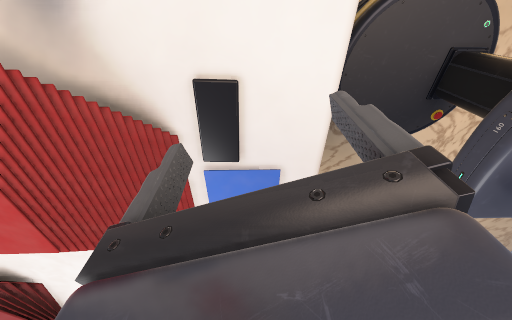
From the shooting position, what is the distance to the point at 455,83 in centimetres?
73.6

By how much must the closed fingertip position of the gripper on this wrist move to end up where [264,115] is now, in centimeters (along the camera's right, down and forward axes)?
(1.5, -5.3, 19.2)

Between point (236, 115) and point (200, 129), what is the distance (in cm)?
6.6

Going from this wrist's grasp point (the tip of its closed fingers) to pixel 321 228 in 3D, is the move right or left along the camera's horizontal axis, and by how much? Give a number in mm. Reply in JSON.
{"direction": "right", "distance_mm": 18}

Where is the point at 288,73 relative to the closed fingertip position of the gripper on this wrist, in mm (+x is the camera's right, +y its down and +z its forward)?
(49, -106, 155)

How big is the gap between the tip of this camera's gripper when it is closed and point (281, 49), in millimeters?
193

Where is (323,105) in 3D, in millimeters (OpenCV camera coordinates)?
(109, -88, 340)

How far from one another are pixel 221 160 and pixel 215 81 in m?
0.142

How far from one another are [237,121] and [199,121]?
0.062 metres

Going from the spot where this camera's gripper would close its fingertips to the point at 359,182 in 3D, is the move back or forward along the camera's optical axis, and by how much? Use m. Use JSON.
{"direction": "back", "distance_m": 0.095}

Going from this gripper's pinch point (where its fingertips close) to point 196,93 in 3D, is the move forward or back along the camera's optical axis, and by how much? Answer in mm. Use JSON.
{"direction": "forward", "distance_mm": 160}

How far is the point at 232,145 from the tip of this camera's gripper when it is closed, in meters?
0.219

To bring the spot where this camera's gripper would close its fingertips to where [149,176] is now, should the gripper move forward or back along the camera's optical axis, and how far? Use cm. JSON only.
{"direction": "back", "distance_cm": 2.4}

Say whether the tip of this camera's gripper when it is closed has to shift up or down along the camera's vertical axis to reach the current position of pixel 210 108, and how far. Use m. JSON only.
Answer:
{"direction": "up", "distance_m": 0.060}

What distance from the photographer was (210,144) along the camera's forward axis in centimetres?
36.7

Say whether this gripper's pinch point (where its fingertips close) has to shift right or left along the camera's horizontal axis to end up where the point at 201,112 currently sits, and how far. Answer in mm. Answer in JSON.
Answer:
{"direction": "left", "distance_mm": 85}

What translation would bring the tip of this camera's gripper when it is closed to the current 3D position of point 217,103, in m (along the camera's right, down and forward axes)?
(-0.059, -0.066, 0.170)

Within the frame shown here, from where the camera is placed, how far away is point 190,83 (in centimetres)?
31.3

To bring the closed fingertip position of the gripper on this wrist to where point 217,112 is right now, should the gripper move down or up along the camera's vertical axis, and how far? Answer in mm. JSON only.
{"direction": "up", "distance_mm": 54}

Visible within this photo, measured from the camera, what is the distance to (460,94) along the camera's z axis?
0.719 metres
